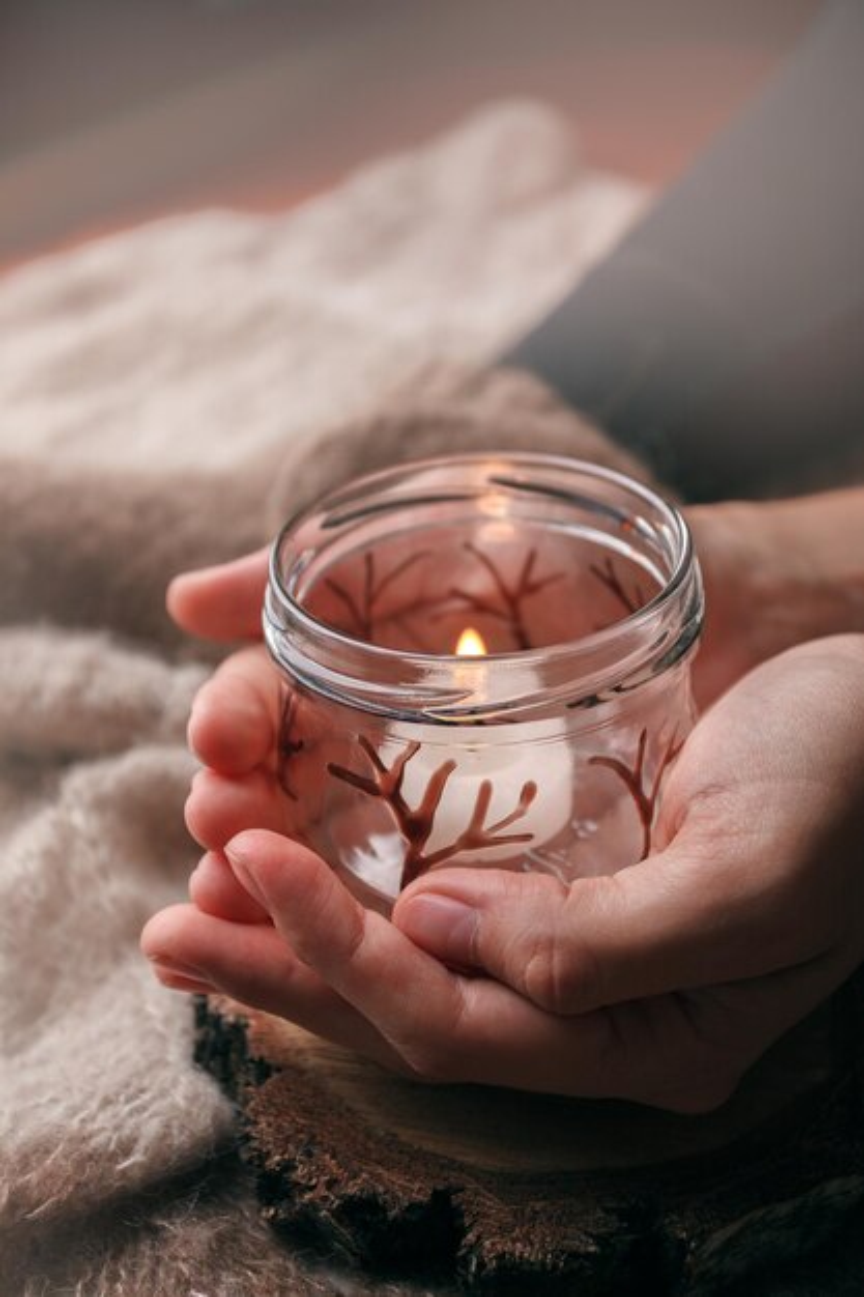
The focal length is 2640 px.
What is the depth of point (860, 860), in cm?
49.4
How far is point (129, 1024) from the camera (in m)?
0.540
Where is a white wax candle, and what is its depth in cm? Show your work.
Position in the image: (508, 804)
Opposite edges: (359, 875), (562, 740)
Size in pixels = sqrt((562 - 359)^2 + (875 - 740)^2) = 244 px
Actual size: about 4.6 cm
Distance from the camera = focal length * actual size / size in pixels = 2640 * 4.6 / 244 = 49.8 cm
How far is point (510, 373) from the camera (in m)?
0.721
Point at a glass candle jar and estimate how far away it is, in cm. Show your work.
Position in the image: (479, 670)
Opposite edges: (313, 848), (649, 492)
Size in pixels = sqrt((649 - 313)^2 + (848 - 492)^2) = 490 px
Actual size: about 9.6 cm
Distance from the camera = focal length * actual size / size in pixels = 2640 * 9.6 / 490 = 51.7 cm
